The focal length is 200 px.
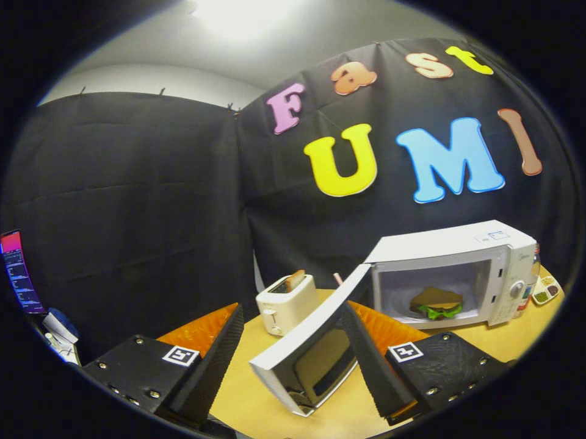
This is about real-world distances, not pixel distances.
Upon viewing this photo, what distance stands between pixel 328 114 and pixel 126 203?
3.245 ft

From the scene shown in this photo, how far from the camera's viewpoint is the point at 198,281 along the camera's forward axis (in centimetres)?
81.7

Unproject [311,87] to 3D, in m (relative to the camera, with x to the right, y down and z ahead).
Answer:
(0.094, -0.799, 0.828)

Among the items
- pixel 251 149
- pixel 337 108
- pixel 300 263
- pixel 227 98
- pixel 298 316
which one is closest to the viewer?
pixel 298 316

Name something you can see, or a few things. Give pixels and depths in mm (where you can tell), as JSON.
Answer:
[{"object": "food", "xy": [436, 303], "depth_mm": 378}, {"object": "wooden table", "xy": [256, 402]}]

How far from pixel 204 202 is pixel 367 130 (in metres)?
0.83

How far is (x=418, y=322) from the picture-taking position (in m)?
0.34

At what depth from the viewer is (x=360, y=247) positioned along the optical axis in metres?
0.76

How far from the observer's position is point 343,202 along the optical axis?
0.79 meters

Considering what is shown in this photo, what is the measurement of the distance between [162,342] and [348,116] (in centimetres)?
93.6

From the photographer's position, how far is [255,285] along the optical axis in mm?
1067

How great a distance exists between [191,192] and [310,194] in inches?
22.32

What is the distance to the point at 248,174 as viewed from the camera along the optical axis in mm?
1111

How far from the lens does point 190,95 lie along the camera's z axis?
44.75 inches

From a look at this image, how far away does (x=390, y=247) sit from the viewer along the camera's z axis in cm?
48.1

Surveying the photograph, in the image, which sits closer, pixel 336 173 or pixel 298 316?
pixel 298 316

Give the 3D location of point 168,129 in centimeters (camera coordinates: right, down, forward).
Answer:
(-64.7, -55.0, 79.8)

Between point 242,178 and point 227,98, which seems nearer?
point 242,178
